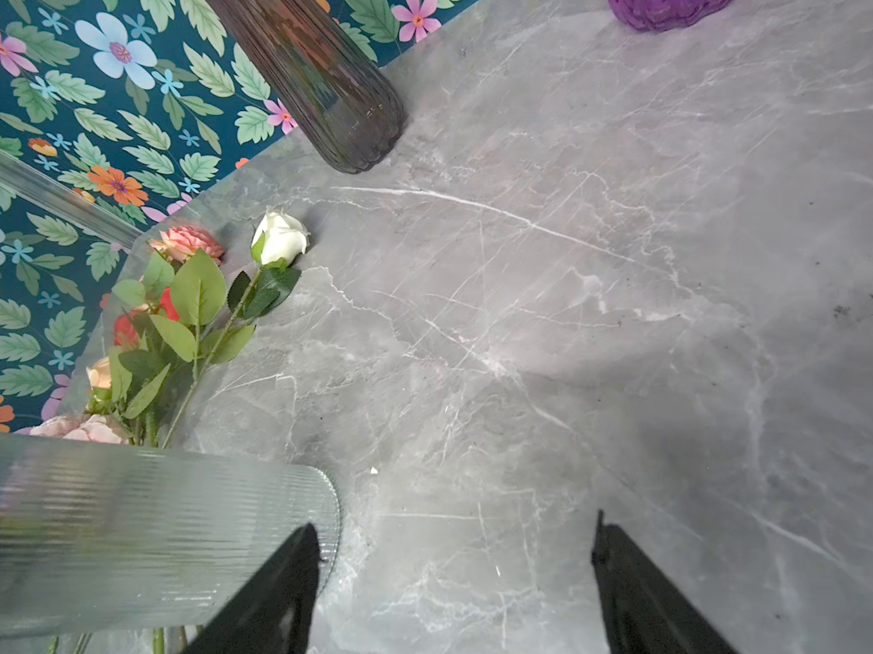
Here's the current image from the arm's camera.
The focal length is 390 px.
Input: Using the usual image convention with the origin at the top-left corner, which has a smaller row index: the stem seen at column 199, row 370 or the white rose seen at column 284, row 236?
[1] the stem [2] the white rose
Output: [2]
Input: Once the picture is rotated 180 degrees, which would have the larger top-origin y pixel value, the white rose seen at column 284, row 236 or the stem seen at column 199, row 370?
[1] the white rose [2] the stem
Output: [1]
